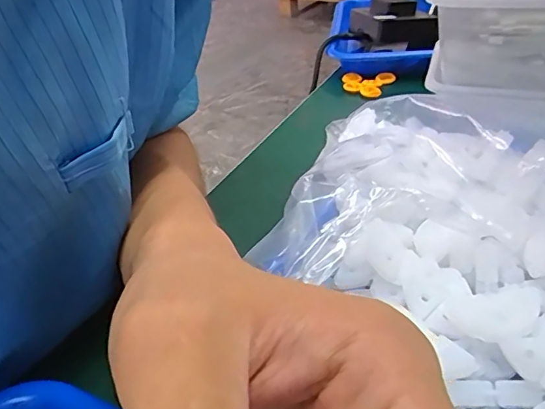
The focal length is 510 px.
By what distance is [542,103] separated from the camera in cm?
32.7

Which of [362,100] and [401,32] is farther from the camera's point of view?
[401,32]

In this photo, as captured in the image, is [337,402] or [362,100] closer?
[337,402]

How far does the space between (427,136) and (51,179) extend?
8.56 inches

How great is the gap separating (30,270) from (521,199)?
0.229 m

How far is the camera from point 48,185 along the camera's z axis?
192 millimetres

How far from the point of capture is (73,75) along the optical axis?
0.182 m

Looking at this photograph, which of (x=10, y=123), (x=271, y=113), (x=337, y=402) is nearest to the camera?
(x=337, y=402)

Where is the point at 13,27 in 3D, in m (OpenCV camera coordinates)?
(-0.087, -0.059, 0.167)

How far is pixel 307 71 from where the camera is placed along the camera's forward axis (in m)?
2.317

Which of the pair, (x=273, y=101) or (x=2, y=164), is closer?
(x=2, y=164)

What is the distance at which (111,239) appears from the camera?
0.751 ft

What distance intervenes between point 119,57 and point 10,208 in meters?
0.070

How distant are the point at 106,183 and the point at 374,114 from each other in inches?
8.14

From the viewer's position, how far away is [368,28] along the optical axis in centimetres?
55.2

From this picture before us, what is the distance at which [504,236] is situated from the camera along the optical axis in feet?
0.803

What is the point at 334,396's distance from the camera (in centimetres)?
11.0

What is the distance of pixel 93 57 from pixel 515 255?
208 mm

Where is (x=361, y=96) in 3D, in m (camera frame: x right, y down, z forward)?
(0.085, -0.104, 0.489)

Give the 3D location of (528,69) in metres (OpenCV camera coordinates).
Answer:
(0.161, -0.085, 0.321)

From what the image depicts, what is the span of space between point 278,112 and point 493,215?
5.957 feet

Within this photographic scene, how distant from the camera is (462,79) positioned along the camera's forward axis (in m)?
0.341

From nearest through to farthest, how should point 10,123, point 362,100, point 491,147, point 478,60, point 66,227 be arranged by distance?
1. point 10,123
2. point 66,227
3. point 491,147
4. point 478,60
5. point 362,100
